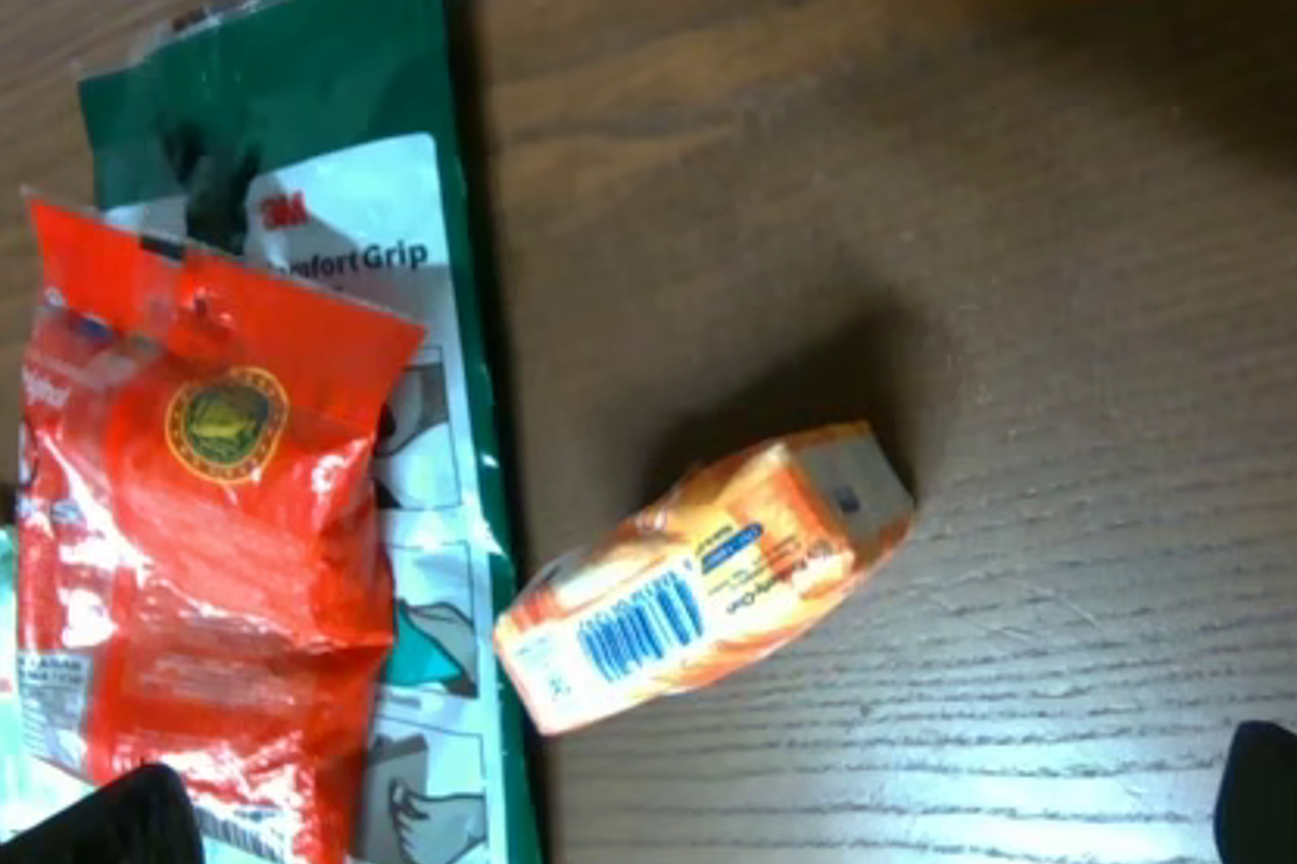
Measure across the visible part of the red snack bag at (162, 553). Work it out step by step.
Actual size ≈ 8.7 cm
Edges: (20, 540), (386, 574)
Size in pixels = √((386 - 20)² + (574 - 540)²) = 368 px
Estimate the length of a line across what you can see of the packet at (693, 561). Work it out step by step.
Actual size ≈ 3.2 cm
Edges: (659, 504), (753, 661)
Size in pixels = √((753 - 659)² + (661 - 504)²) = 183 px
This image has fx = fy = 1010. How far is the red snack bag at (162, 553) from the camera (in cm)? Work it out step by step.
Distance from the camera = focal length × actual size / size in pixels = 1010 × 8.7 / 368 = 23.9 cm
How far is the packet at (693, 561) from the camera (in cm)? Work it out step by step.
Distance from the camera = focal length × actual size / size in pixels = 1010 × 3.2 / 183 = 17.7 cm
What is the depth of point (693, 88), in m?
0.217
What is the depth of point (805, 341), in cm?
21.5
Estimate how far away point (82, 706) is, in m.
0.244
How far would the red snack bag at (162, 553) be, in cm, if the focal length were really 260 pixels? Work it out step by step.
Distance from the camera = focal length × actual size / size in pixels = 260 × 8.7 / 368 = 6.1 cm
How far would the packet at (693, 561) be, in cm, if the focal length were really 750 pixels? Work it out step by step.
Distance from the camera = focal length × actual size / size in pixels = 750 × 3.2 / 183 = 13.1 cm
